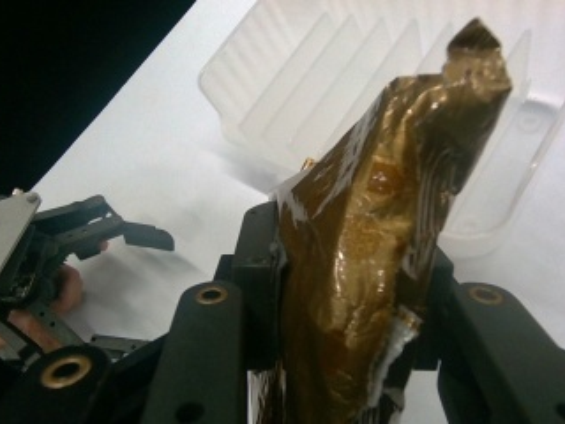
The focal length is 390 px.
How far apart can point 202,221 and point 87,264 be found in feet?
0.45

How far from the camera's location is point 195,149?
402 millimetres

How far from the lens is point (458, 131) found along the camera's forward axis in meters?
0.06

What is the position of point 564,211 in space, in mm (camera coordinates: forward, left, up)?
(226, -170, 0)

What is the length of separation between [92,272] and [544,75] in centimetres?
41.5

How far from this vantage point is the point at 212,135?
0.40m

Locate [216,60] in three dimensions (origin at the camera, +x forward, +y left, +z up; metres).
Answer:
(0.300, 0.051, 0.118)

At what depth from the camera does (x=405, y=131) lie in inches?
2.42

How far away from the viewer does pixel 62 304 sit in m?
0.32

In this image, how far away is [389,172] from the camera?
0.06 meters

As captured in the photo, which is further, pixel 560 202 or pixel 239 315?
pixel 560 202

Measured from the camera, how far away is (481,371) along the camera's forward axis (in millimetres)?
58

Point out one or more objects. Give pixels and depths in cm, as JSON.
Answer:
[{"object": "pouch", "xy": [376, 239], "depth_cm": 6.1}, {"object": "tray", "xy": [271, 80], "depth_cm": 30.2}]

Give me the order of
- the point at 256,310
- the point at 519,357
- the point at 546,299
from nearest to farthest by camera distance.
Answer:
the point at 519,357
the point at 256,310
the point at 546,299

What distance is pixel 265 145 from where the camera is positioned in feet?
0.93

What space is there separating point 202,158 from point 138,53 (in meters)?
0.35

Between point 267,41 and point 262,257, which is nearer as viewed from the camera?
point 262,257

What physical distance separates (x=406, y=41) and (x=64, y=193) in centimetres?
41.3
